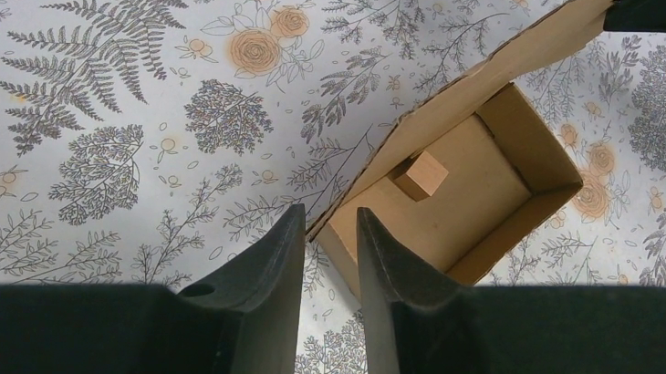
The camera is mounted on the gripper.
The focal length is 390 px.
Width-wise, the small wooden block comes in at 0.033 metres.
Comparing how far the box at (512, 180) and the small wooden block are from the camera, the farther is the box.
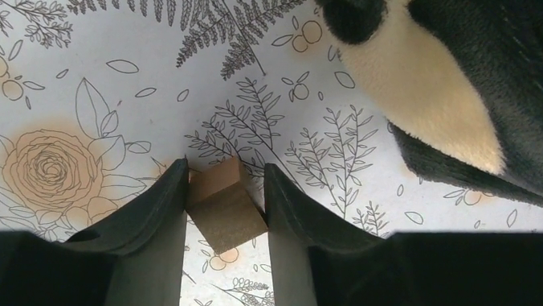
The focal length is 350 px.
Width-wise, the small brown block comes in at 0.024 metres.
